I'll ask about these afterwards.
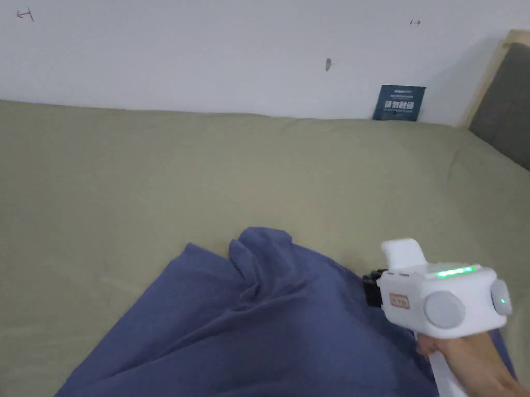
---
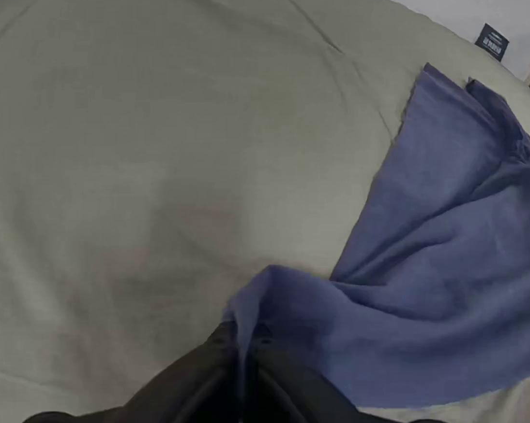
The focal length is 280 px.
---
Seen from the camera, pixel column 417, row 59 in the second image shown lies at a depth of thirty-six centimetres.
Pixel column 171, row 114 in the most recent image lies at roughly seventeen centimetres from the camera.
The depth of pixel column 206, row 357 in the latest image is eight centimetres.
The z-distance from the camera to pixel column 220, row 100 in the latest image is nineteen centimetres.
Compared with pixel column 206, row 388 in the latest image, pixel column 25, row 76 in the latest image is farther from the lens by ten centimetres.
